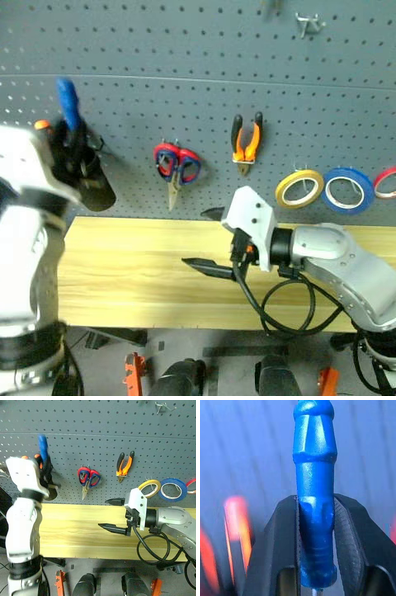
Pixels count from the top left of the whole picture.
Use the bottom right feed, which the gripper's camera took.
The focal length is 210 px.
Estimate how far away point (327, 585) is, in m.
0.095
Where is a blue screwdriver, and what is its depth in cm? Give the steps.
Position in the image: (314, 487)
Opposite edges: (297, 490), (333, 490)
Span in the image = 333 - 297 = 36 px
True span ~ 1.6 cm
Distance from the camera = focal length * true span / span in the image = 210 * 1.6 / 36 = 9.3 cm
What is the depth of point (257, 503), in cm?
21.0
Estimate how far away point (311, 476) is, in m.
0.091
